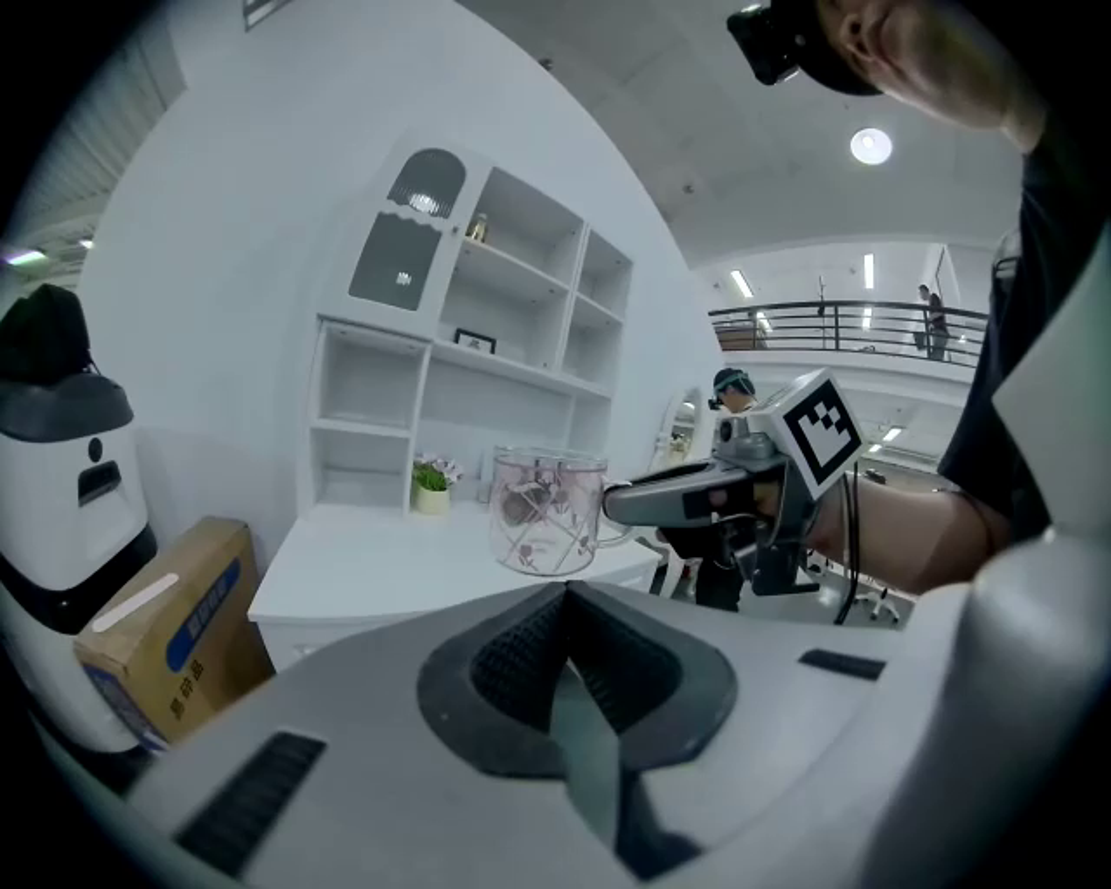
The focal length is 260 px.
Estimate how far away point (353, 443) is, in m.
0.735
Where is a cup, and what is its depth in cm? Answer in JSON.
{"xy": [545, 509], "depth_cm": 16.5}
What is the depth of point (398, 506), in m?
0.744
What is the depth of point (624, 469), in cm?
153.5
